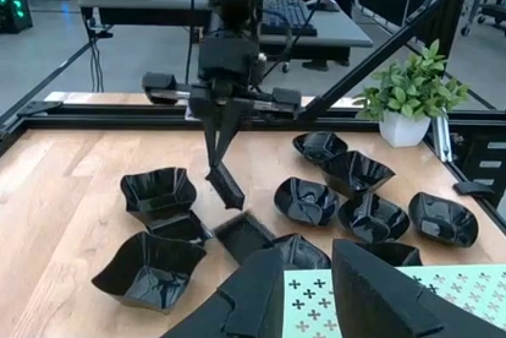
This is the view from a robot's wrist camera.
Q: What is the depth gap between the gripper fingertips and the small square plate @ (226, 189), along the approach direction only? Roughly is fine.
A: approx. 33 cm
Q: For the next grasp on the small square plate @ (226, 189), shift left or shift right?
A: left
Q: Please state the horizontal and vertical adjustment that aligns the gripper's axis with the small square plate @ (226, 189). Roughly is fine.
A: left by 6 cm / down by 11 cm
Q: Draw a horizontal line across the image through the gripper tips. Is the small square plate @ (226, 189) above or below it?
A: above
